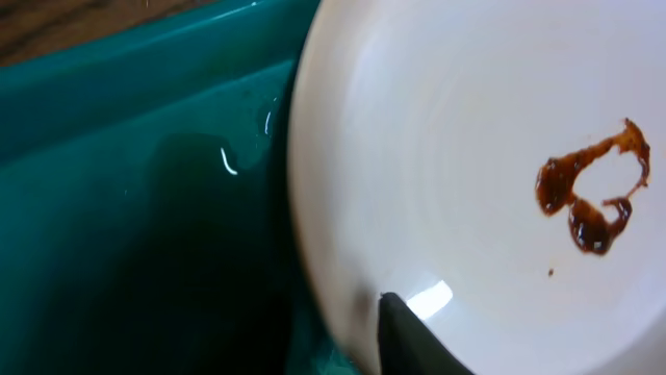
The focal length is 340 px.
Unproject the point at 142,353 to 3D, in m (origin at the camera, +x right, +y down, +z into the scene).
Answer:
(-0.055, 0.047, 0.095)

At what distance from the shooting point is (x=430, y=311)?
0.368 feet

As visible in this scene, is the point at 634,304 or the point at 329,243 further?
the point at 634,304

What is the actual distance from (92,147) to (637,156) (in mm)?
196

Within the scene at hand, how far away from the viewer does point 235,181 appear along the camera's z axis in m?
0.103

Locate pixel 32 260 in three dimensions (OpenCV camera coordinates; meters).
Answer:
(-0.081, 0.019, 0.090)

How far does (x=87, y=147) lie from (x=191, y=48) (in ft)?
0.132

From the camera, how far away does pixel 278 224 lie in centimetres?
10.5

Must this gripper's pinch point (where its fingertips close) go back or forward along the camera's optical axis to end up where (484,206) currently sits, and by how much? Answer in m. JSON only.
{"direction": "forward", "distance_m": 0.025}

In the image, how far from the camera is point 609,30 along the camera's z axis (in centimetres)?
12.8

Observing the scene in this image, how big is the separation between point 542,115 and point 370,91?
0.071 m

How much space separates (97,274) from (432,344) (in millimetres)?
90

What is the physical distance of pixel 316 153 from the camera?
0.095 meters

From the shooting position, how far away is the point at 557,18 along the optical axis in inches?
4.81

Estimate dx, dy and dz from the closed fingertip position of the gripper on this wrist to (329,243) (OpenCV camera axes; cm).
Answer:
(-0.1, -1.8, 0.1)

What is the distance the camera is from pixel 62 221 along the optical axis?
0.092m

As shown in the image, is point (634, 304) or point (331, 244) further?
point (634, 304)

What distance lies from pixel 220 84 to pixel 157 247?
0.052 m

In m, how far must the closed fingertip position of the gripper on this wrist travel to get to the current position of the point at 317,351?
0.021

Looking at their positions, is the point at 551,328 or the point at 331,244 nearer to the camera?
the point at 331,244

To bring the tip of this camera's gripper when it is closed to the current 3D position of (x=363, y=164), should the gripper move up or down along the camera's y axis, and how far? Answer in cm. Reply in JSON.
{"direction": "up", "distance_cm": 4.1}

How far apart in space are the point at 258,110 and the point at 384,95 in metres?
0.040

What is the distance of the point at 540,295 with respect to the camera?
12.6cm

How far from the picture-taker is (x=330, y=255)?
96 millimetres

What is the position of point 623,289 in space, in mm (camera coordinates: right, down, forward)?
(118, 41, 136)
